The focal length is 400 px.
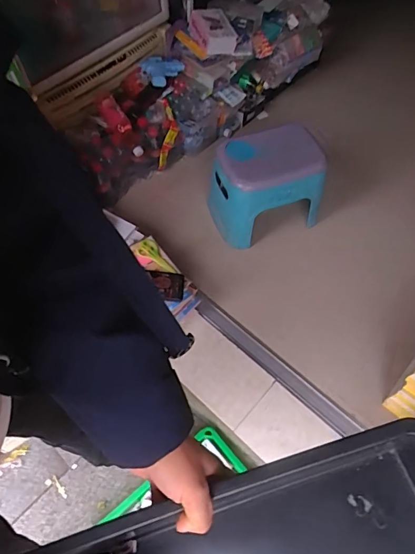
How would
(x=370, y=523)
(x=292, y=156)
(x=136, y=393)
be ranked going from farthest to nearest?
(x=292, y=156) → (x=370, y=523) → (x=136, y=393)

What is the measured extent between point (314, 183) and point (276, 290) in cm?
45.6

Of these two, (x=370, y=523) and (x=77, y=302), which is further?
(x=370, y=523)

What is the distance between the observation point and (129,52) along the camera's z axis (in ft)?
4.065

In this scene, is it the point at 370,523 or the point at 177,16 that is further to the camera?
the point at 177,16

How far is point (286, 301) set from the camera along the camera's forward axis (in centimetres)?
145.2

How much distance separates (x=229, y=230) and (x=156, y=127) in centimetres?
38.2

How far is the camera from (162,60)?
1.253m

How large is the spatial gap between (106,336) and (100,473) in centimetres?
87.2

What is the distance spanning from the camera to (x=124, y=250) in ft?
0.895

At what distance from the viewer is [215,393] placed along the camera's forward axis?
98.7cm

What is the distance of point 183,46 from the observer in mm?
1256

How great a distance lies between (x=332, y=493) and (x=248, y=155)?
926 millimetres

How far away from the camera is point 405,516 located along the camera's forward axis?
37.6 centimetres

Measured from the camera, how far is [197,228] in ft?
4.247

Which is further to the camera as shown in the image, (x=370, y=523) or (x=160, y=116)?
(x=160, y=116)

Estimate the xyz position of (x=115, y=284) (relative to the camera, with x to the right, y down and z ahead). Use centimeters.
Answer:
(-6.7, 0.6, 29.3)

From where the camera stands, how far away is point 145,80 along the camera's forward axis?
1.235 m

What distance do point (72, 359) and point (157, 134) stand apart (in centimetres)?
103.2

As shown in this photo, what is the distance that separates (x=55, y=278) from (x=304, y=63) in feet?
4.866

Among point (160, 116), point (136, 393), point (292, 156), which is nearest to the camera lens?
point (136, 393)

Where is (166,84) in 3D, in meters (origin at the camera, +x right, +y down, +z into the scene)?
(-0.127, -0.600, 1.249)

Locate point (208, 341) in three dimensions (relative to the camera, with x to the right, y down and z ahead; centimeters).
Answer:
(0.2, 16.7, 103.8)
